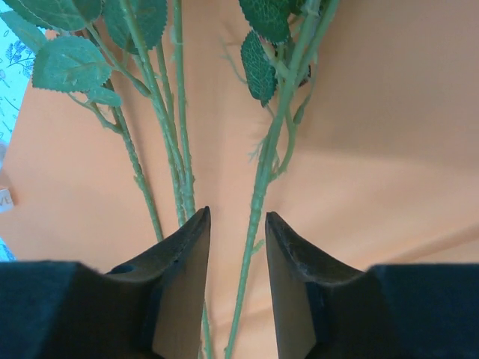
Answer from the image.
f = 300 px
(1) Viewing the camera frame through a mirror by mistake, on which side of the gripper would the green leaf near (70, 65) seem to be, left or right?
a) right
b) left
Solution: a
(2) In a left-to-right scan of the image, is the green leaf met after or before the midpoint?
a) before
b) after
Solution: a
